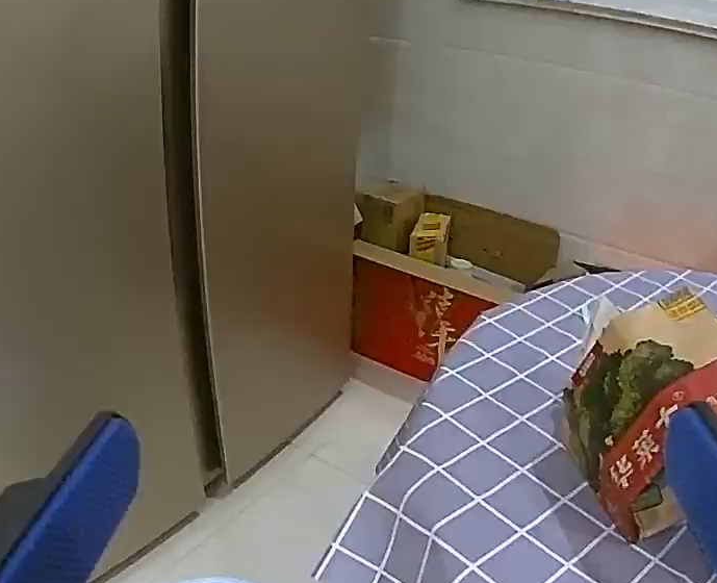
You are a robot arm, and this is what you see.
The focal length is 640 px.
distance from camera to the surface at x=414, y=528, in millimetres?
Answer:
Around 347 millimetres.
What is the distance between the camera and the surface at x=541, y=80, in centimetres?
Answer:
Around 137.2 centimetres.
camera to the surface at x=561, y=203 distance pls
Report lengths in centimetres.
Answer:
Around 146.3 centimetres.
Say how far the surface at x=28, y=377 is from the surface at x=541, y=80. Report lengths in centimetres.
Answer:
Around 120.6 centimetres.
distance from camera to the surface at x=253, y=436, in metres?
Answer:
Around 1.263 metres.
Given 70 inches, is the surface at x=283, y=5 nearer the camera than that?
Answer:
Yes.
